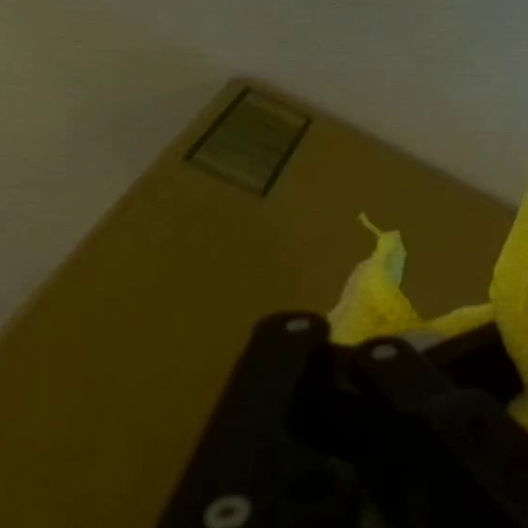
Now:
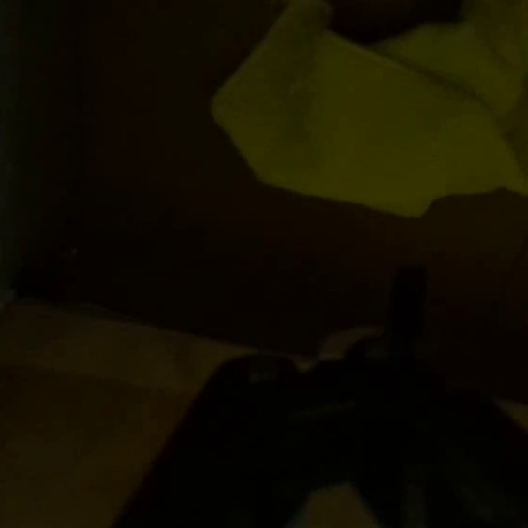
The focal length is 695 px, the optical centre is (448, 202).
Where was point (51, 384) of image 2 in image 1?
out of view
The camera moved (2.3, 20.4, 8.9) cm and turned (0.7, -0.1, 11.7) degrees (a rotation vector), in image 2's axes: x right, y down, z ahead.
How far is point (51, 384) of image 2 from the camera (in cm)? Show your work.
Match in image 1: out of view, so can't triangulate
Depth by eye: about 32.0 cm
